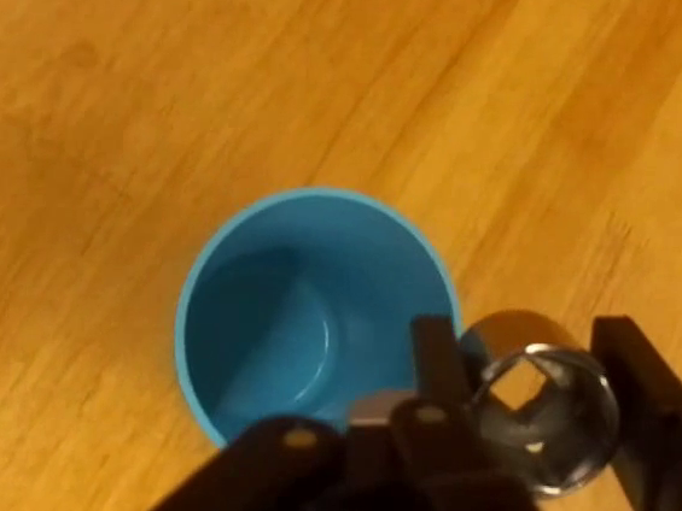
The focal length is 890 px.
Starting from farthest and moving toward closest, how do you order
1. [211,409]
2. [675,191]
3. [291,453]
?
[675,191], [211,409], [291,453]

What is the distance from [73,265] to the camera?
28.4cm

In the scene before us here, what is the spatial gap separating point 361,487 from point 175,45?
0.217 m

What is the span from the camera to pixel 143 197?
0.292 metres

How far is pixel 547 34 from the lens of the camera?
1.118 ft

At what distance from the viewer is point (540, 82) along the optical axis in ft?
1.107

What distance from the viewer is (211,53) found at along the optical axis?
30.3cm

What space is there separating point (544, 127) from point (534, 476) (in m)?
0.208

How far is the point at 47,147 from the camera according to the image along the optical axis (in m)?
0.286

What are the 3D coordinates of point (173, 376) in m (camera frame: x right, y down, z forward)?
(-0.054, 0.039, 0.289)

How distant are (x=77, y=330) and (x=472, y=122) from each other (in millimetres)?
157

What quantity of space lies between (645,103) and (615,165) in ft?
0.099

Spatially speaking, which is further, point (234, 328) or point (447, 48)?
point (447, 48)

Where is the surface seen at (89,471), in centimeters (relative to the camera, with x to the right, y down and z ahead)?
(-7.8, 6.8, 27.9)

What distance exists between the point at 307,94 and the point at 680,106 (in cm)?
15.5

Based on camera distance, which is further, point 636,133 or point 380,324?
point 636,133

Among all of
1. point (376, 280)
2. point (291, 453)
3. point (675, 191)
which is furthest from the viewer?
point (675, 191)

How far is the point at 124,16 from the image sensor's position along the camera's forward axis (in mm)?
297

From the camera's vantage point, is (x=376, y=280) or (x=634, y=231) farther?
(x=634, y=231)

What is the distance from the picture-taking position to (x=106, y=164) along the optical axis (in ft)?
0.951

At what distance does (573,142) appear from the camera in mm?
339

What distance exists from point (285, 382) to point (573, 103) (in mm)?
155

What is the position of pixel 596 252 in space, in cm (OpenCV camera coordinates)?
(9.8, -0.1, 33.7)
